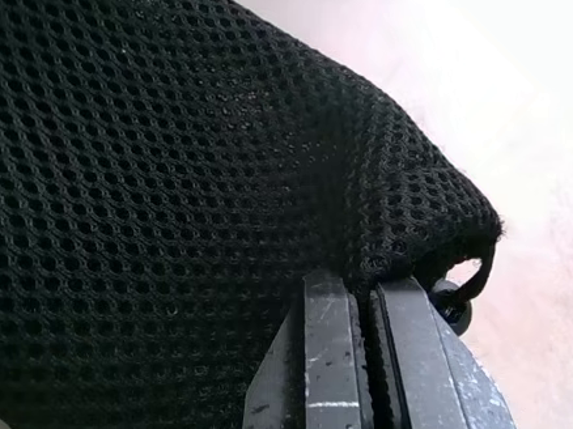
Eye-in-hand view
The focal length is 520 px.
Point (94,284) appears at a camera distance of 9 cm.
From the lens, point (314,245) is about 11 cm away.
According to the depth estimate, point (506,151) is 19 cm from the camera.
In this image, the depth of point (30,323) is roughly 9 cm.
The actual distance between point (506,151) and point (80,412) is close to 17 cm.
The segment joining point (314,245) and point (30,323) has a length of 5 cm.
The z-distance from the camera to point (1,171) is 10 cm.
